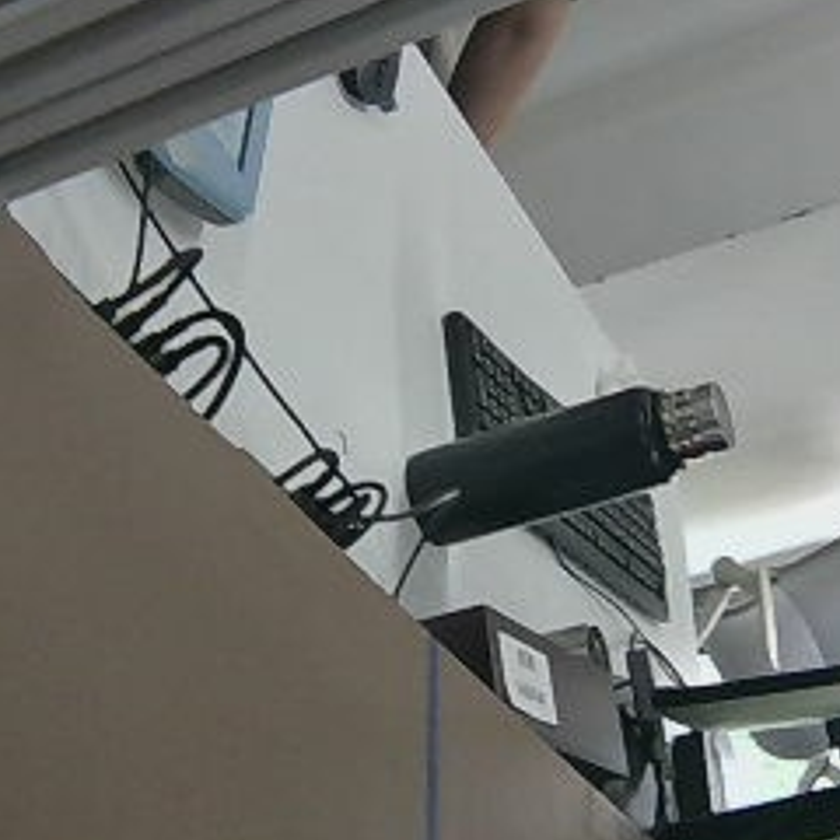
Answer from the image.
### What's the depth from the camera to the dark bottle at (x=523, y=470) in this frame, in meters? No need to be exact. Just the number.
1.02

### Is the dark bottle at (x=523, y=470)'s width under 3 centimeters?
no

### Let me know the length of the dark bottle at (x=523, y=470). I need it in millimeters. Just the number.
210

